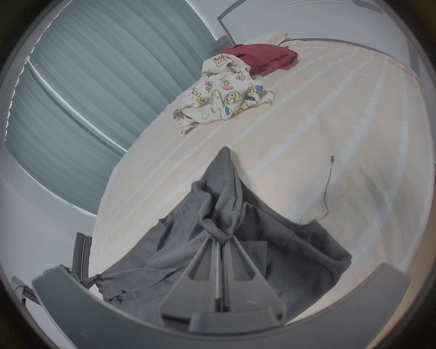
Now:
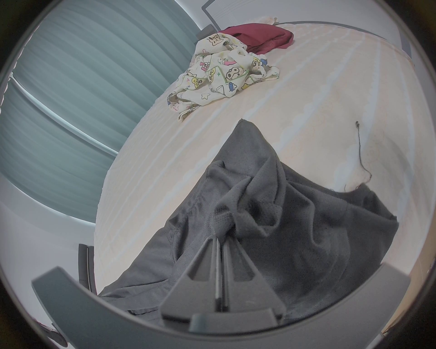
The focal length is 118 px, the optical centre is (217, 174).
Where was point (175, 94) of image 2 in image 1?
[180, 110]
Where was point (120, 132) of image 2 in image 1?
[129, 131]
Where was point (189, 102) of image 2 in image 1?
[191, 119]
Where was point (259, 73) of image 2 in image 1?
[254, 99]
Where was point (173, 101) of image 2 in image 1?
[178, 116]
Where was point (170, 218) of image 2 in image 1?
[161, 218]
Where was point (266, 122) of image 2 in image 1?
[248, 150]
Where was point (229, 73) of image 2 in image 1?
[226, 97]
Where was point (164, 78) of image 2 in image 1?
[177, 84]
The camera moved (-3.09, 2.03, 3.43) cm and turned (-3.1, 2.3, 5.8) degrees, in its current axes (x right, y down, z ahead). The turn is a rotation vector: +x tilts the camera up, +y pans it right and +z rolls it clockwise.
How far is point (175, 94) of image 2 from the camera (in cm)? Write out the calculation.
Match in image 1: (180, 110)
Lens distortion: too large to triangulate
Depth: about 28.5 cm
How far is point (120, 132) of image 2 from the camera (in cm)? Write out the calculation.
Match in image 1: (129, 131)
Lens distortion: too large to triangulate
Depth: about 109.6 cm
